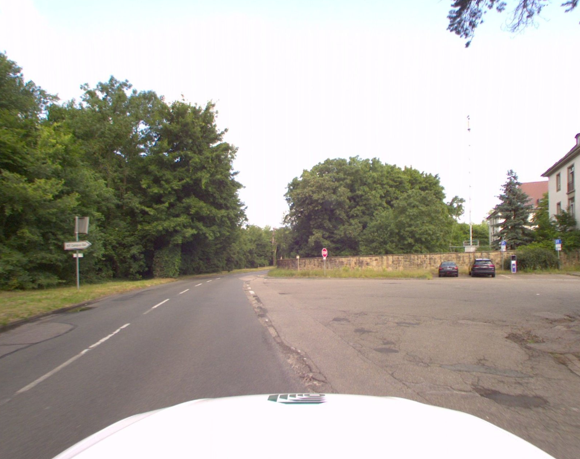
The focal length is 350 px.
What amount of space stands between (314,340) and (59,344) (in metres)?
4.93

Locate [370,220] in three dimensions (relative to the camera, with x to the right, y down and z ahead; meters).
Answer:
(13.94, -1.49, 60.87)

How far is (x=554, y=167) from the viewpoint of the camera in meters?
43.3

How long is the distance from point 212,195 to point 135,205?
7290 mm

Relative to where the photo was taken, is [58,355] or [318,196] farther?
[318,196]

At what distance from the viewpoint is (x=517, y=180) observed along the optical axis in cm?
3856

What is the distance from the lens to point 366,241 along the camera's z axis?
58613mm

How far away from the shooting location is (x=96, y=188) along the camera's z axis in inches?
1006

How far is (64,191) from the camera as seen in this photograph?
23063 mm

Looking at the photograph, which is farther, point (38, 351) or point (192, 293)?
point (192, 293)

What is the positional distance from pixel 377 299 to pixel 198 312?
22.8 ft

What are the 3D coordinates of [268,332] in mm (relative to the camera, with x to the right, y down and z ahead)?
(-439, 2152, 7248)

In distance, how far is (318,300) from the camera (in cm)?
1275

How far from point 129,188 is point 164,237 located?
19.4ft

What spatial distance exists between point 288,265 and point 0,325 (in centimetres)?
4054

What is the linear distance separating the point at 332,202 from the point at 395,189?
1412cm

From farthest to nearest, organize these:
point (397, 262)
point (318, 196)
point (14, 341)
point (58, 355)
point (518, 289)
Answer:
point (318, 196)
point (397, 262)
point (518, 289)
point (14, 341)
point (58, 355)

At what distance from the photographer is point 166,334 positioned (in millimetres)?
7259

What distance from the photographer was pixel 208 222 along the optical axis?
36.3 m

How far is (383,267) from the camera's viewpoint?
40.5 m

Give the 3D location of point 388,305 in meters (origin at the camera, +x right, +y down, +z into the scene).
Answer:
(3.31, 2.52, 11.56)

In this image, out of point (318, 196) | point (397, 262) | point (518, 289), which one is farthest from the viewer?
point (318, 196)
